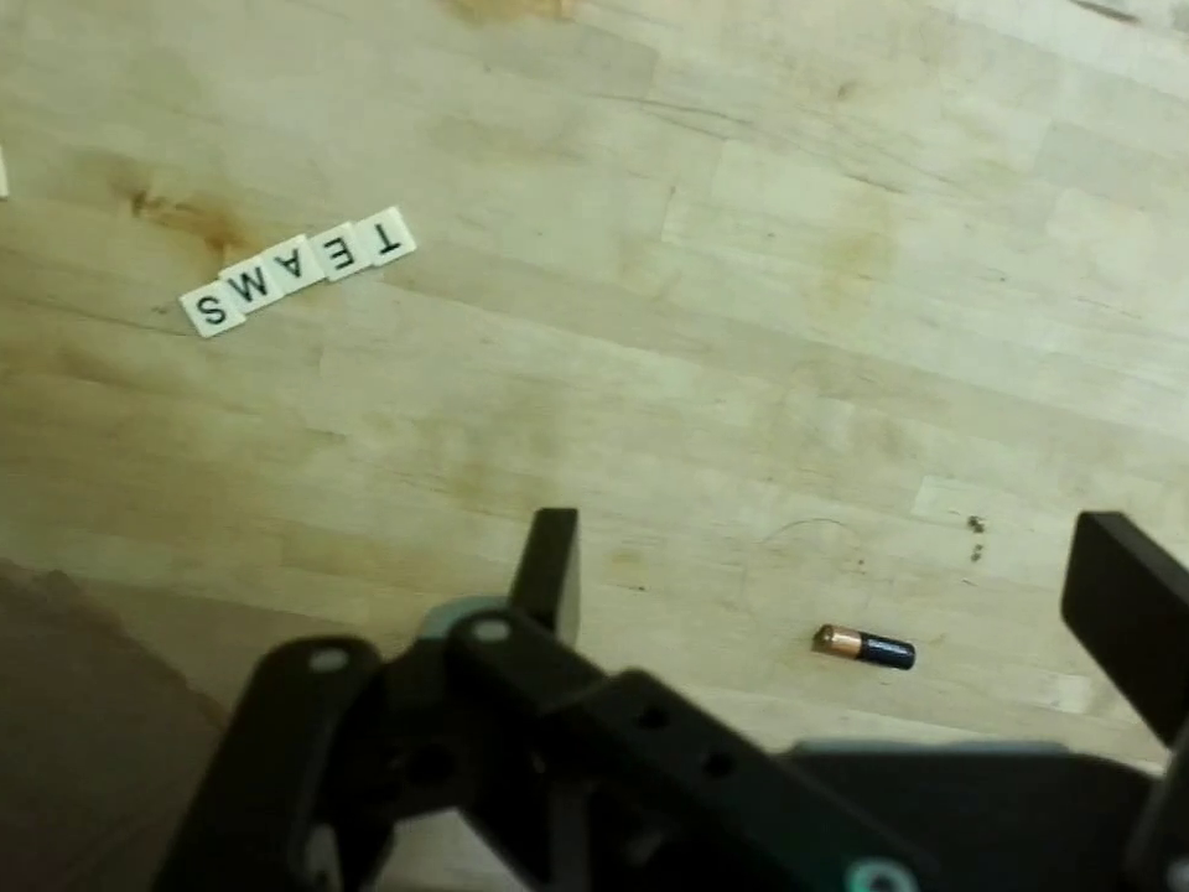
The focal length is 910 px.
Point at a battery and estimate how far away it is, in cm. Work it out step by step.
Location: (865, 647)
Opposite edges: (814, 635), (915, 659)
Span in the image = √((915 − 814)² + (659 − 635)²) = 104 px
Actual span ≈ 5.3 cm
Distance from the camera = focal length × actual span / span in the image = 910 × 5.3 / 104 = 46.4 cm
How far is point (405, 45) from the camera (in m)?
0.339
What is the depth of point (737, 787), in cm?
8.1
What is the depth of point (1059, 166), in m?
0.389
